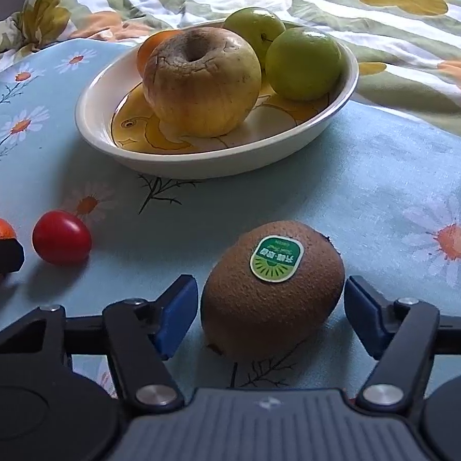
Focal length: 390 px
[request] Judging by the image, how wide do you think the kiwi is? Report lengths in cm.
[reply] approximately 4.2 cm
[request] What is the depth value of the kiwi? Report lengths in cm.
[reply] approximately 11.8 cm
